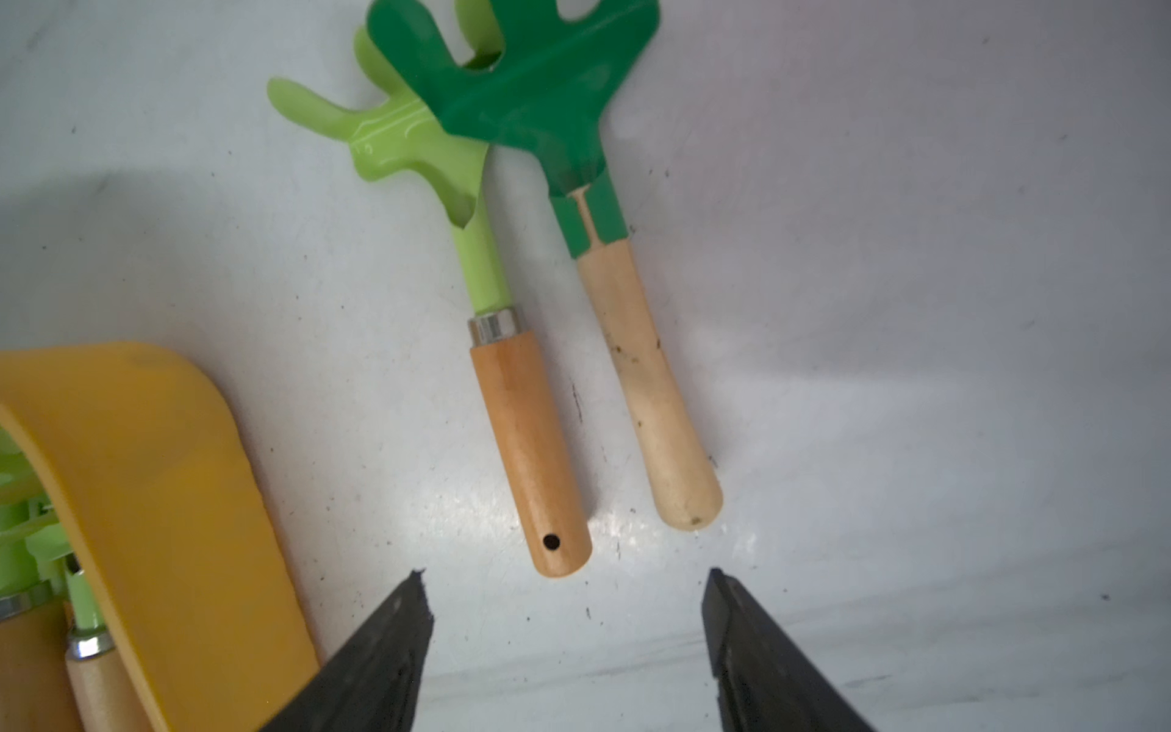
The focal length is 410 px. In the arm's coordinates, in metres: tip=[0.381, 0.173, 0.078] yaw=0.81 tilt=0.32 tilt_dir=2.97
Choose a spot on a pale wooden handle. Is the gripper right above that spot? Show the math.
Pale wooden handle: at (652, 392)
Going straight down, the gripper lands at: (604, 476)
Offset right in the image ≈ 0.016 m
Offset up in the image ≈ 0.037 m
Image right, in the arm's axes = (cos(yaw), sin(yaw)) = (cos(0.81), sin(0.81)) = (0.689, 0.724)
Image up, in the arm's axes = (-sin(yaw), cos(yaw)) = (-0.724, 0.689)
Move = offset right × image right + offset up × image up = 0.016 × (0.689, 0.724) + 0.037 × (-0.724, 0.689) = (-0.016, 0.037) m
Target = tip + move = (0.381, 0.173) + (-0.016, 0.037) = (0.365, 0.210) m
Distance to move = √((-0.016)² + 0.037²) = 0.040 m
Lined up (within 0.02 m)? 0.040 ≥ 0.02, so no
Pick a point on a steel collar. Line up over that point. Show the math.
Steel collar: at (497, 326)
Going straight down, the gripper lands at: (604, 476)
Offset right in the image ≈ -0.033 m
Offset up in the image ≈ 0.055 m
Image right, in the arm's axes = (cos(yaw), sin(yaw)) = (cos(0.81), sin(0.81)) = (0.689, 0.724)
Image up, in the arm's axes = (-sin(yaw), cos(yaw)) = (-0.724, 0.689)
Move = offset right × image right + offset up × image up = -0.033 × (0.689, 0.724) + 0.055 × (-0.724, 0.689) = (-0.063, 0.014) m
Target = tip + move = (0.381, 0.173) + (-0.063, 0.014) = (0.318, 0.187) m
Distance to move = √((-0.063)² + 0.014²) = 0.065 m
Lined up before moving (within 0.02 m)? 0.065 ≥ 0.02, so no
